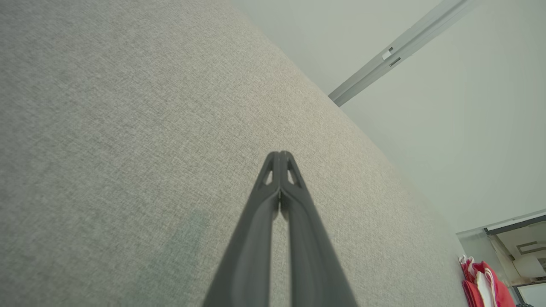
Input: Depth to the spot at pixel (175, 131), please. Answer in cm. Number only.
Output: 15.8
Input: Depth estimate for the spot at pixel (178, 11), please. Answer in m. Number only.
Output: 0.236
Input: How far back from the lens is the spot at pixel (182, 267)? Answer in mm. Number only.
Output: 123
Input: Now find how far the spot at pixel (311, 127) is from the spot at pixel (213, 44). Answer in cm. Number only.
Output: 16.1
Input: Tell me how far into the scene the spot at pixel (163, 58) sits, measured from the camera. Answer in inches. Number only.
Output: 7.2
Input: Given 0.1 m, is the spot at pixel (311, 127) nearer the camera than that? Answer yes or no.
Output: No
